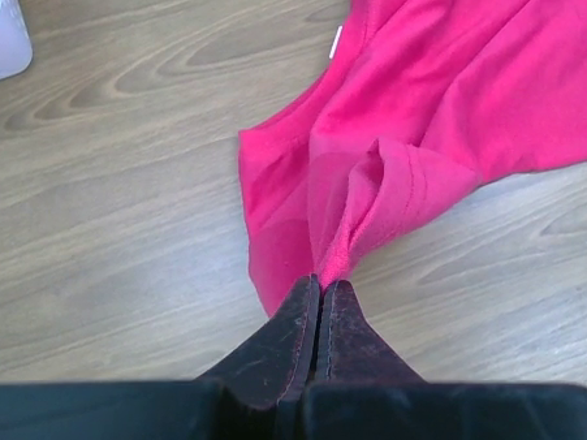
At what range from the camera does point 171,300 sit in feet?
1.226

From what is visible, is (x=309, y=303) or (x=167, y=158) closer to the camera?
(x=309, y=303)

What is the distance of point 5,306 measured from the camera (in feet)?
1.257

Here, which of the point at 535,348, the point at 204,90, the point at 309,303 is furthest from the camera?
the point at 204,90

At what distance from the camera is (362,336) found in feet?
0.314

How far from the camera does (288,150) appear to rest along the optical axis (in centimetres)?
36.0

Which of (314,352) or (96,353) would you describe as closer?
(314,352)

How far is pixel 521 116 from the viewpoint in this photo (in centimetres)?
36.5

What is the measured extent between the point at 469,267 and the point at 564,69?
16.7 centimetres

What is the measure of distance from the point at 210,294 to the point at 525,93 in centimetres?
27.6

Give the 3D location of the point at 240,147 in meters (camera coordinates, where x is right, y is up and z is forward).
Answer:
(-0.037, 0.051, 0.370)

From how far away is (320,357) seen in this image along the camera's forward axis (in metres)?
0.088

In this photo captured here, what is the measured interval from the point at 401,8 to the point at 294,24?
82 mm

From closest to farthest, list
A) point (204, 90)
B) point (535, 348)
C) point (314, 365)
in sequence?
point (314, 365) → point (535, 348) → point (204, 90)

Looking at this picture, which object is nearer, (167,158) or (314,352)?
(314,352)

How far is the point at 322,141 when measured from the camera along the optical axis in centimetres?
34.3

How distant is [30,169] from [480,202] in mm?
332

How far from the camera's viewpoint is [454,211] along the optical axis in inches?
14.36

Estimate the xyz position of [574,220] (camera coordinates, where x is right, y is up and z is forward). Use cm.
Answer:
(20.8, 0.0, 35.6)

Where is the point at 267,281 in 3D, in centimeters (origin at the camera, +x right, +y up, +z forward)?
(-1.7, -4.1, 34.3)

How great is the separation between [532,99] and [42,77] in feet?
1.206

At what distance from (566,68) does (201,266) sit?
310 mm

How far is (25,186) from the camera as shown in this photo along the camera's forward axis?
1.287 feet
